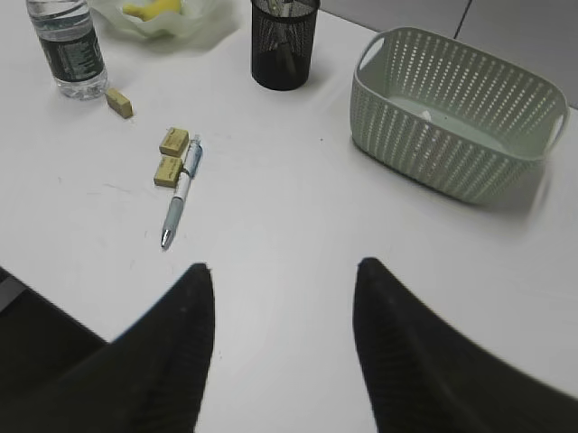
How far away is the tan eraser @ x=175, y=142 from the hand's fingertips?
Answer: That's about 0.389 metres.
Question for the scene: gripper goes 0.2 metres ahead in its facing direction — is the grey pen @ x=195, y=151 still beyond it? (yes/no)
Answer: Yes
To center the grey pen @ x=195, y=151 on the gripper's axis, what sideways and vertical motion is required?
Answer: The in-plane displacement from the gripper axis to the grey pen @ x=195, y=151 amounts to 0.093 metres left and 0.078 metres down.
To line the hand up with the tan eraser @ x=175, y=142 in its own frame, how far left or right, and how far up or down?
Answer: The gripper should go 0.113 metres left and 0.068 metres down.
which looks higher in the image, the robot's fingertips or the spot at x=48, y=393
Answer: In the image, the robot's fingertips appear higher than the spot at x=48, y=393.
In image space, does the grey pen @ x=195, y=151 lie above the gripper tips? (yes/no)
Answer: Yes.
